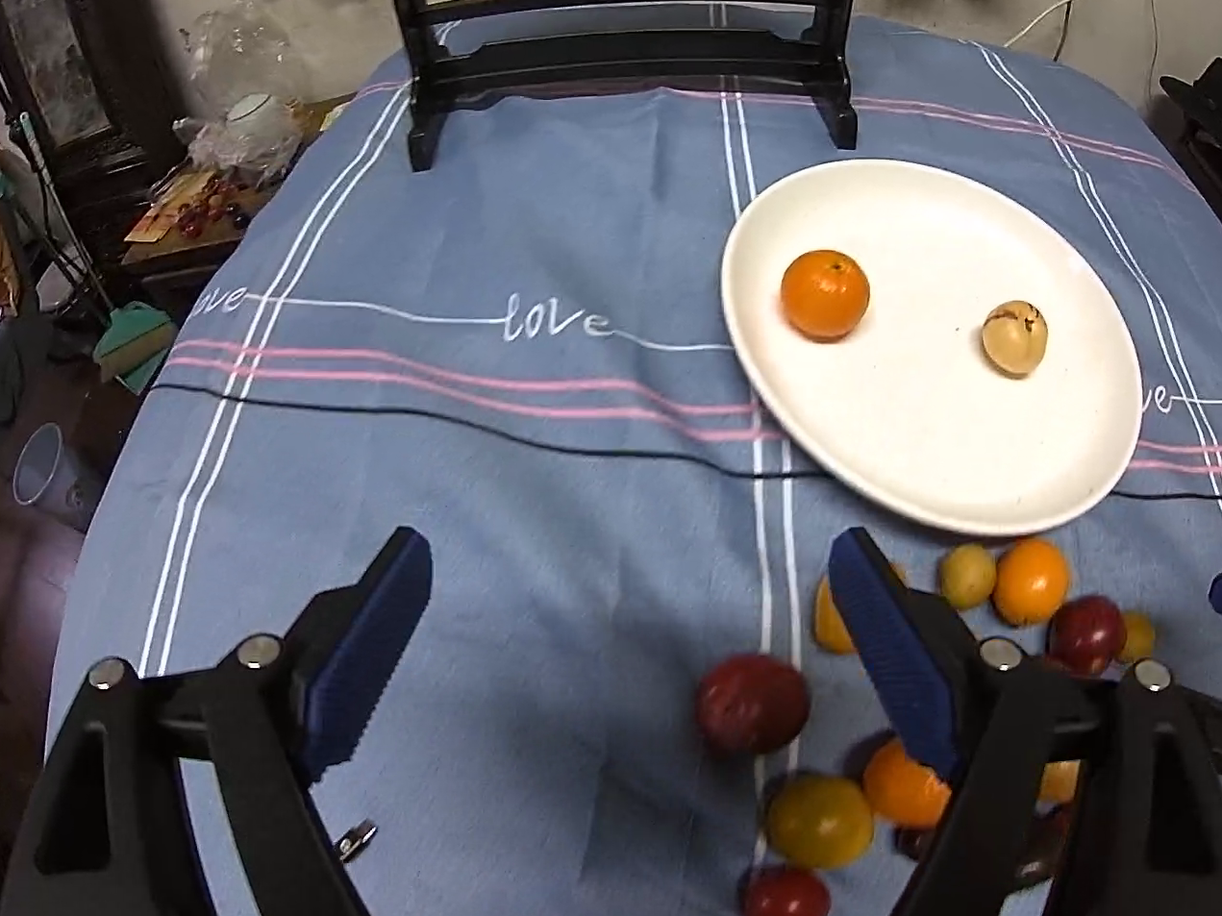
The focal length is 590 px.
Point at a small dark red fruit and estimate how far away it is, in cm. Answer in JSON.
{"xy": [753, 698], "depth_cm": 17.9}
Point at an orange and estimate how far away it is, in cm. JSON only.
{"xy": [822, 282], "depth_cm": 27.6}
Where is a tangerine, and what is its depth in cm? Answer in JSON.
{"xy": [903, 789], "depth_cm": 14.5}
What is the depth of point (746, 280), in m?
0.301
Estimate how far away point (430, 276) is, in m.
0.349
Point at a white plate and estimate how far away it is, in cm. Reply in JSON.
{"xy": [903, 408], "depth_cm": 27.4}
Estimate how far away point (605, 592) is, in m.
0.234
